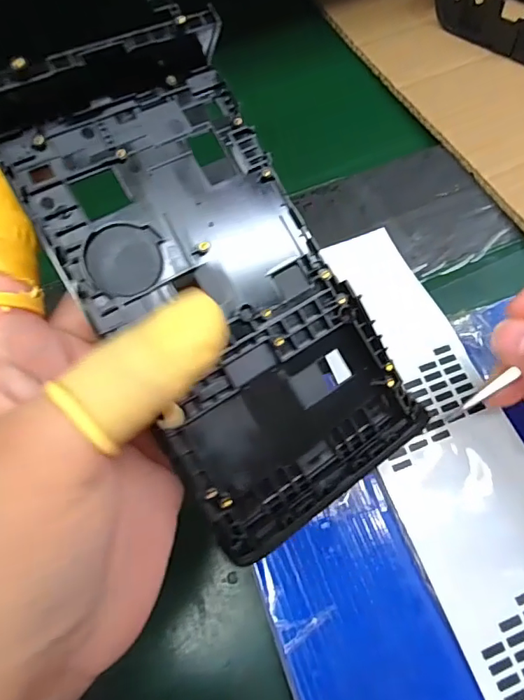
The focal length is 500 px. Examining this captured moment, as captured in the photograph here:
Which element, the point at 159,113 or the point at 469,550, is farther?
the point at 469,550

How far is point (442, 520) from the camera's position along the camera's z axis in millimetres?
216

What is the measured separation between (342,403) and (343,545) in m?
0.085

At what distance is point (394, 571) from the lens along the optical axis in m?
0.211

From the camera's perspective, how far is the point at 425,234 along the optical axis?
0.908 feet

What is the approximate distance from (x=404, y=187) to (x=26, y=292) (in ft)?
0.759

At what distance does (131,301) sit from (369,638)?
0.161 m

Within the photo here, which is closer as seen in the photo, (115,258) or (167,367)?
(167,367)

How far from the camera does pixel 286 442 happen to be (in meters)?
0.152

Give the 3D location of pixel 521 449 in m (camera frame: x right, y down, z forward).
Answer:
(0.114, 0.043, 0.223)

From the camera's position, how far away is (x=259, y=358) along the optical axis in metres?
0.151

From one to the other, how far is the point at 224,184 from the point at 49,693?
0.139 meters

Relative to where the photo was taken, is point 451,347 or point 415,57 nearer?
point 451,347

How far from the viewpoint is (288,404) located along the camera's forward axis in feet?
0.503

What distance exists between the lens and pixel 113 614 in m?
0.127

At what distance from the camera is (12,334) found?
128 millimetres

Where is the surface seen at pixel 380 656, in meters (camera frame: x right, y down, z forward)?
(0.045, 0.116, 0.202)

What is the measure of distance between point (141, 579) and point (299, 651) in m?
0.098

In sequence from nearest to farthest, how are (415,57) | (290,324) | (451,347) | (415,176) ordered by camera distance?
(290,324) < (451,347) < (415,176) < (415,57)

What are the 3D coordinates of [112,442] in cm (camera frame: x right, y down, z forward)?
(-3.1, 1.9, 10.6)

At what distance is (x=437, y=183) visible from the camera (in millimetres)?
293

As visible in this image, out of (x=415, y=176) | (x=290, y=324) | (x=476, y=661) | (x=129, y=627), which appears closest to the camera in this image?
(x=129, y=627)

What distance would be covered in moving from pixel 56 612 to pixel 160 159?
0.395ft
